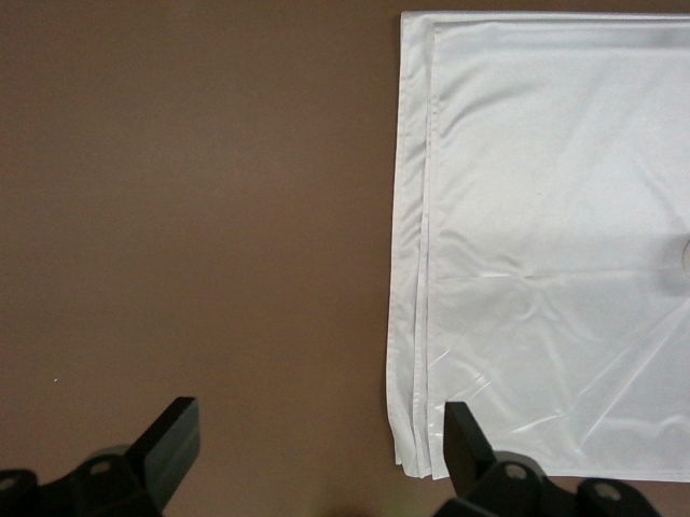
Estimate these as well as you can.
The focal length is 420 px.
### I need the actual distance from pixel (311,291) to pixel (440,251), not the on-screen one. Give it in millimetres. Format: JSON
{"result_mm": 201}

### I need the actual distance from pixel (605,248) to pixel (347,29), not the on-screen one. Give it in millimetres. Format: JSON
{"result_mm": 489}

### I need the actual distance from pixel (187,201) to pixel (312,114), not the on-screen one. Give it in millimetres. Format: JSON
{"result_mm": 221}

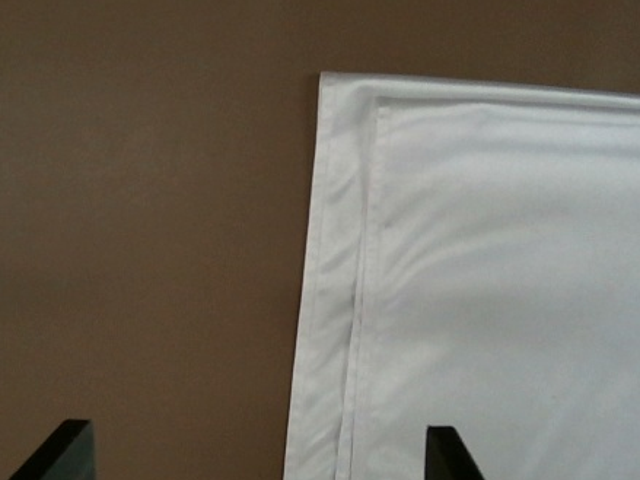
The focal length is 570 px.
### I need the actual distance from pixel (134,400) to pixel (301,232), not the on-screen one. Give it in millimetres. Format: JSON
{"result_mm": 189}

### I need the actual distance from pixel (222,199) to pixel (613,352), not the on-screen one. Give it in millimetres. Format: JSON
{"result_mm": 337}

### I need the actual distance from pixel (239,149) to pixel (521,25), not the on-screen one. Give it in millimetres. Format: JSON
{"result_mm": 235}

